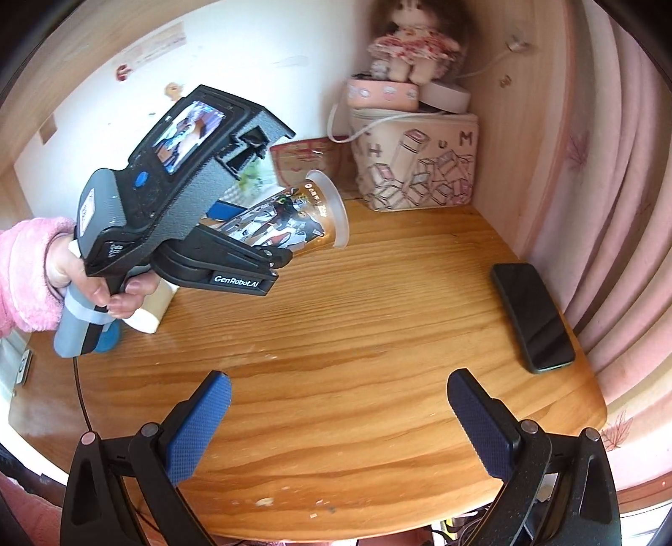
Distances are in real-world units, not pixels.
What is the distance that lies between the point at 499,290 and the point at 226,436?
32.5cm

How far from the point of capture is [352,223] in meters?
0.393

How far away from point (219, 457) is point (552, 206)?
452 millimetres

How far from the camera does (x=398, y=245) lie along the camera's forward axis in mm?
343

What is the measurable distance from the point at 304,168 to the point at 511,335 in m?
0.445

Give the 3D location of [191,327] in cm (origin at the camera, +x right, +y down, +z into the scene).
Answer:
(-17.9, 6.3, 28.0)

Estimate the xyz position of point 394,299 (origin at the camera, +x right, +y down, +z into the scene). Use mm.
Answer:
(63, 29, 278)

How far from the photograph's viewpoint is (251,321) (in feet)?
0.907

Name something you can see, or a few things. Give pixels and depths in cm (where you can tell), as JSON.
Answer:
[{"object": "wooden table", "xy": [358, 319], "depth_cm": 26.4}, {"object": "phone", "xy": [533, 317], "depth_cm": 22.3}, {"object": "printed bag", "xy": [415, 163], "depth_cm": 35.2}, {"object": "cup", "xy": [294, 222]}]

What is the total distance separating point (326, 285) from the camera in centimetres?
30.4

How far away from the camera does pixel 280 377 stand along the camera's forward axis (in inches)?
8.86

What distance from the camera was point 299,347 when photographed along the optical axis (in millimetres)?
247

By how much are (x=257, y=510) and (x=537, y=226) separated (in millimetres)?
430

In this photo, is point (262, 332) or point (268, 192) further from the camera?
point (268, 192)

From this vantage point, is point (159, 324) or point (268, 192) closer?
point (159, 324)

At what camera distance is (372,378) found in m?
0.216

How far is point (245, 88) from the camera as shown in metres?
0.355

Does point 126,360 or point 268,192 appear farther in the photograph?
point 268,192
